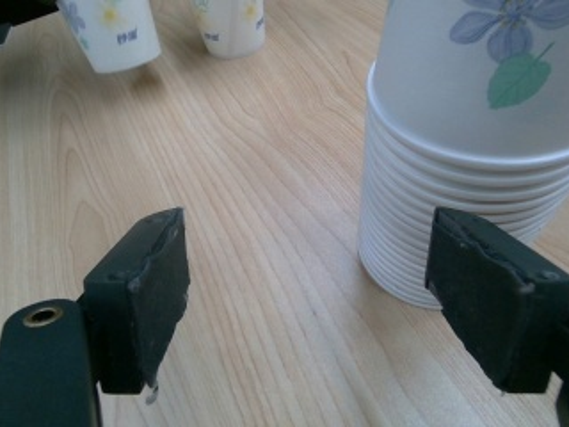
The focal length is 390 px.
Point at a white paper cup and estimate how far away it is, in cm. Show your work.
Position in the image: (111, 24)
Opposite edges: (75, 36), (157, 36)
Span in the image = 157 - 75 = 82 px
True span ≈ 5.6 cm
Distance from the camera = focal length · true span / span in the image = 390 · 5.6 / 82 = 26.6 cm
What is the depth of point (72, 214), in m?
0.25
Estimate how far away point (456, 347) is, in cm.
16.6
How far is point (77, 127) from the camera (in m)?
0.30
